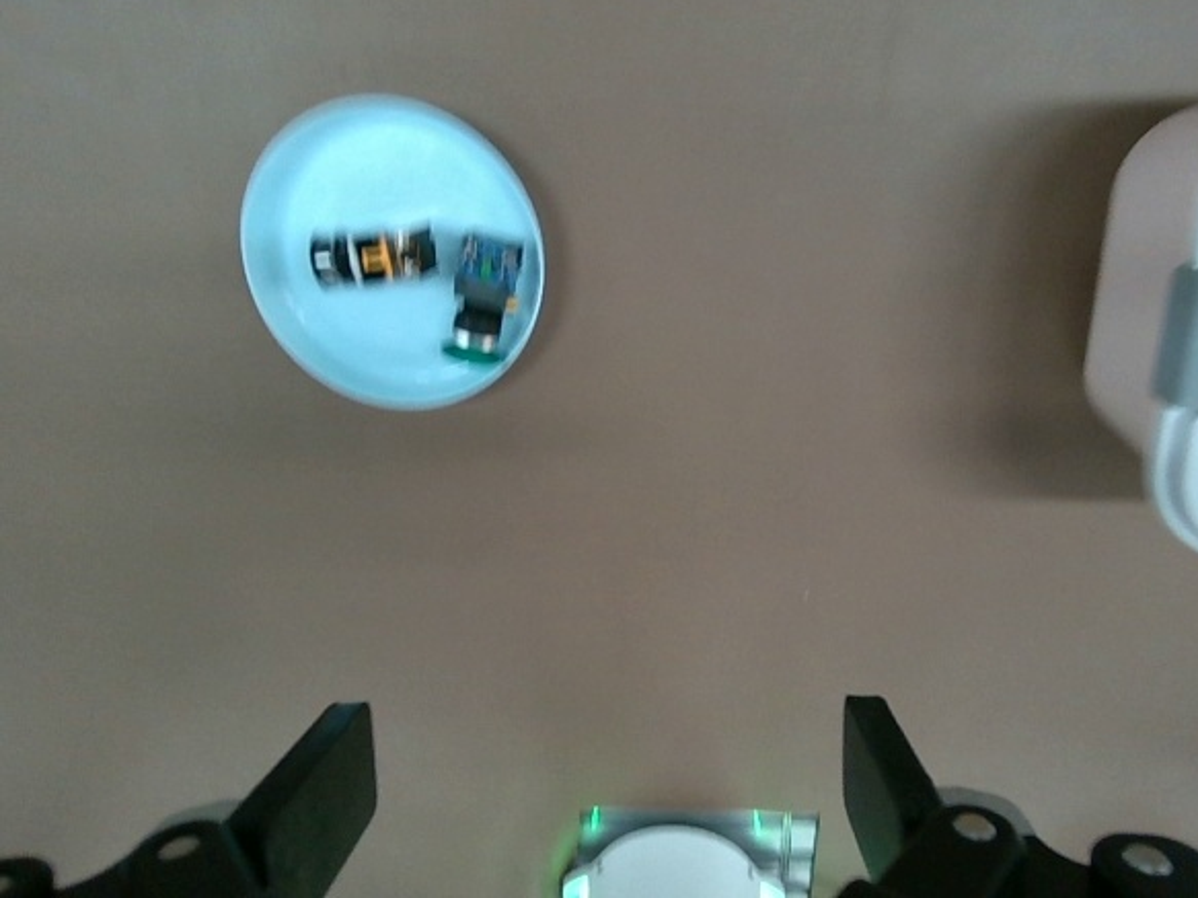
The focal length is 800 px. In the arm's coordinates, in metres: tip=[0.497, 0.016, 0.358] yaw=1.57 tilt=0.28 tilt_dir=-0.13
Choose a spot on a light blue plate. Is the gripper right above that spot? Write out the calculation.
Light blue plate: pixel (362, 163)
Where the gripper would land: (667, 308)
Error right in the image ≈ -0.183 m
Error up in the image ≈ 0.091 m
Image right, in the arm's axes = (cos(yaw), sin(yaw)) = (cos(1.57), sin(1.57)) = (0.001, 1.000)
Image up, in the arm's axes = (-sin(yaw), cos(yaw)) = (-1.000, 0.001)
Move = error right × image right + error up × image up = -0.183 × (0.001, 1.000) + 0.091 × (-1.000, 0.001) = (-0.091, -0.183) m
Goal = tip + move = (0.497, 0.016) + (-0.091, -0.183) = (0.406, -0.167) m
Distance to move = √((-0.091)² + (-0.183)²) = 0.204 m
Lined up (within 0.02 m)? 0.204 ≥ 0.02, so no
